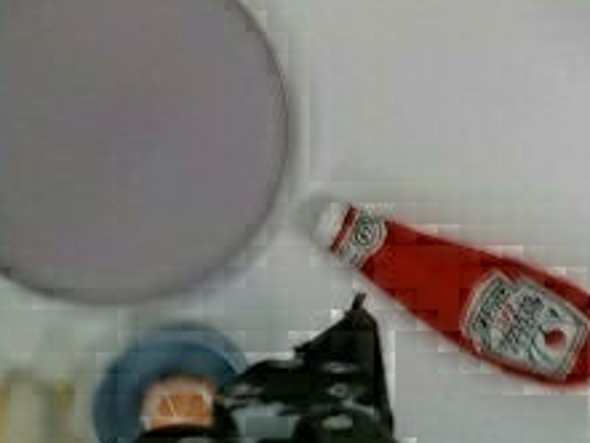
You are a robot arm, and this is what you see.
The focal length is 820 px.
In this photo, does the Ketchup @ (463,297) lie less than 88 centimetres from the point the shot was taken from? Yes.
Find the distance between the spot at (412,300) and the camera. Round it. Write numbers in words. Fifty-three centimetres.
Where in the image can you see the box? Not visible.
